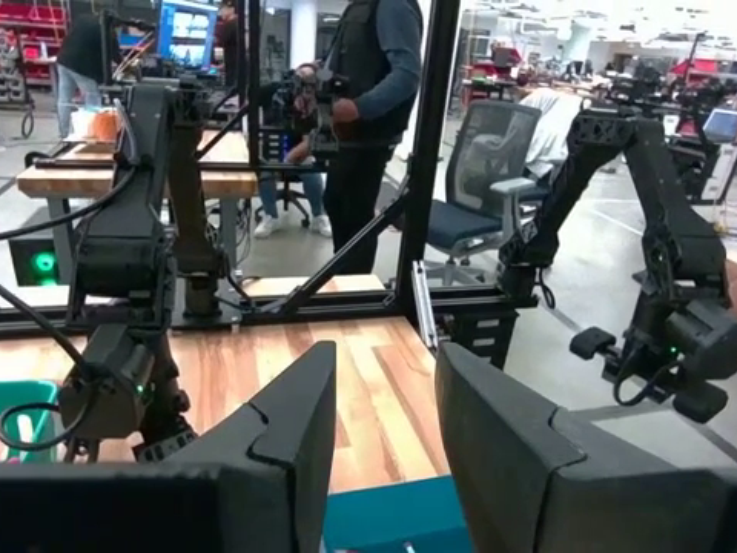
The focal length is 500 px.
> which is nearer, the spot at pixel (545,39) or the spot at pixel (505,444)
The spot at pixel (505,444).
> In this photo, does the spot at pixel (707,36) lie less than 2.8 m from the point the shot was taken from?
No.
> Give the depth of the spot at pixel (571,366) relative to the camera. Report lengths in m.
Around 2.37 m.
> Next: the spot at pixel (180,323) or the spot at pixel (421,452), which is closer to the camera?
The spot at pixel (421,452).
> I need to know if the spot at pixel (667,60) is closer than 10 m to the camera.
Yes.
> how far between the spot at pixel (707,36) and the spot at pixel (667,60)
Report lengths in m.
Around 0.42 m.
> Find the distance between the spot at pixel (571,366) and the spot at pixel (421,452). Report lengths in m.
Around 1.97 m.
